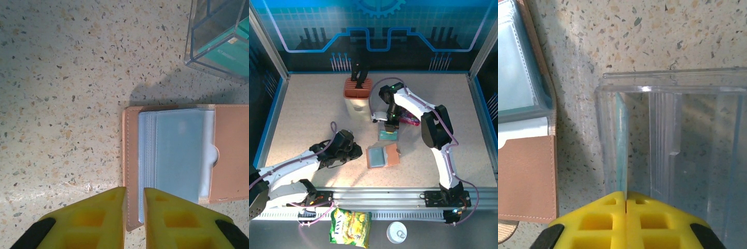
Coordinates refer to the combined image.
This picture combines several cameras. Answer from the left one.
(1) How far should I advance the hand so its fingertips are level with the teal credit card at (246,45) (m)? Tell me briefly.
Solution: 0.113 metres ahead.
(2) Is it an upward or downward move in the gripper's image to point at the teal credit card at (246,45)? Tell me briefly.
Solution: It has to go up to point at the teal credit card at (246,45).
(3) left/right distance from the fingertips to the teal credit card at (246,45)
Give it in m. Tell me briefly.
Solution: 0.092 metres to the right, approximately.
